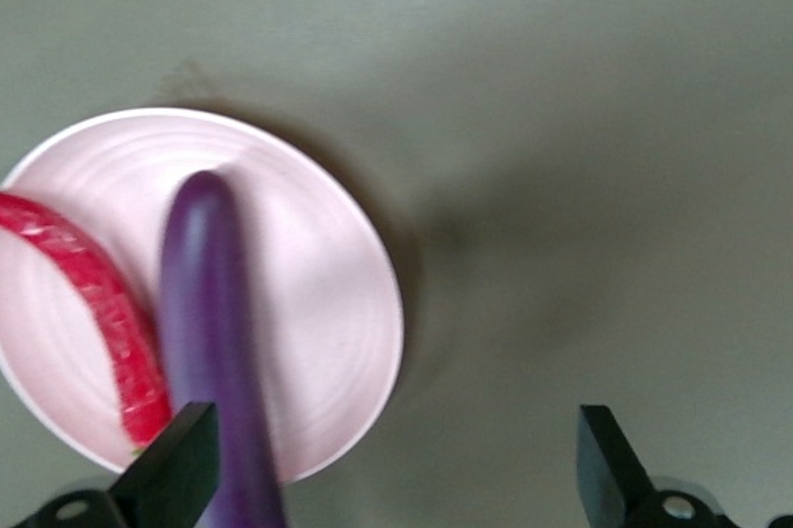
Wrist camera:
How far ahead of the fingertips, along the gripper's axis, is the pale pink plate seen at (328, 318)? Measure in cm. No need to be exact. about 13cm
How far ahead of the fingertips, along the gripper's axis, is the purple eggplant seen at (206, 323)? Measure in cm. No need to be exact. about 10cm
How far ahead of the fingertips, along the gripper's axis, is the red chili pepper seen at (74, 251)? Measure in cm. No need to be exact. about 11cm
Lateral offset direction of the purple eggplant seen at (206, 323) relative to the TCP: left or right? left
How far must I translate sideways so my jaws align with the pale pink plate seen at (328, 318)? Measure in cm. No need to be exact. left by 4cm
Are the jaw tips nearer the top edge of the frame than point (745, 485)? yep
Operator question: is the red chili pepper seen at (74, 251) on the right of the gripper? nope
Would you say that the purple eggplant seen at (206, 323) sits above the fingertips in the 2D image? yep
